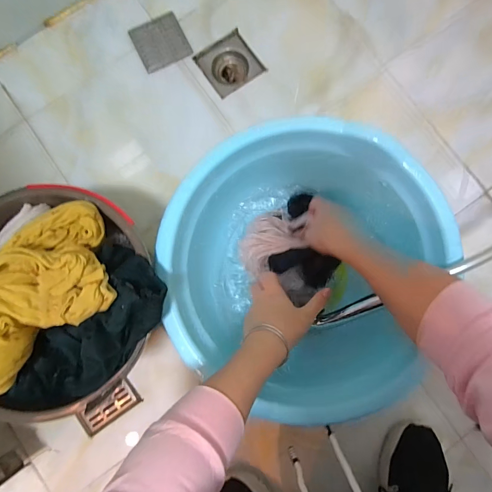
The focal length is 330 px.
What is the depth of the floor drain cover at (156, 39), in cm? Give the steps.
Opposite edges: (137, 53), (183, 30)
Physical size ≈ 9.4 cm
Apparent size = √((183 - 137)² + (53 - 30)²) = 51 px
Depth = focal length × physical size / apparent size = 330 × 9.4 / 51 = 60.8 cm
